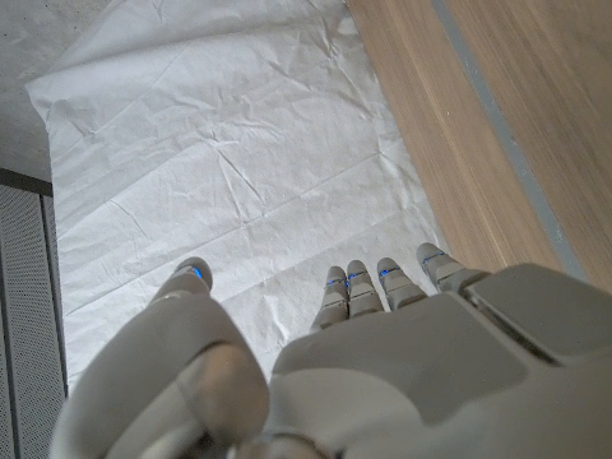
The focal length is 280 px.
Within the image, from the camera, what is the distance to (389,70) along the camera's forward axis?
479mm

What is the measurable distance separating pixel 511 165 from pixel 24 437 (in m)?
1.645

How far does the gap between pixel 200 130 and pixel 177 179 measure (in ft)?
0.358

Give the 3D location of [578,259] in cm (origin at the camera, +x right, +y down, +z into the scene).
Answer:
(19.1, 2.0, 20.9)

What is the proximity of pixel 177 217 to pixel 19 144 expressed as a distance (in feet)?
3.715

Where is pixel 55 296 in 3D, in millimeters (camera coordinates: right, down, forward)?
(-1182, 290, 1259)

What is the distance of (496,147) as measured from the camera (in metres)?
0.259

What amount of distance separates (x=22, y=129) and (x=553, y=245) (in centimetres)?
162.9

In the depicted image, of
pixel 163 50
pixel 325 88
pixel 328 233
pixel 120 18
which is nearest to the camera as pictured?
pixel 328 233

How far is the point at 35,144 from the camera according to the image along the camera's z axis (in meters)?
1.176

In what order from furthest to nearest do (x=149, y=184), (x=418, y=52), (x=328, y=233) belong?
(x=149, y=184), (x=328, y=233), (x=418, y=52)

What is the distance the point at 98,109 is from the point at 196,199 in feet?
1.328

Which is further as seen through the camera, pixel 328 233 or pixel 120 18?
pixel 120 18

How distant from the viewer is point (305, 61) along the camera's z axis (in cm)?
58.0

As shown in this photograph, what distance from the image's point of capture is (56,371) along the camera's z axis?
1.161 metres

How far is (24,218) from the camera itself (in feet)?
4.084

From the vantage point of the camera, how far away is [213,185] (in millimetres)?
590

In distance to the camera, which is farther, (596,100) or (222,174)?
(222,174)

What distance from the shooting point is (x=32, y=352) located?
3.626ft

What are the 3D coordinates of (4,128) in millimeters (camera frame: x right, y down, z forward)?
(-1181, -363, 1064)

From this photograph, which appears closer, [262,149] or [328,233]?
[328,233]

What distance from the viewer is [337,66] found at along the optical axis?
0.572m

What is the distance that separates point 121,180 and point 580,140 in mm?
766
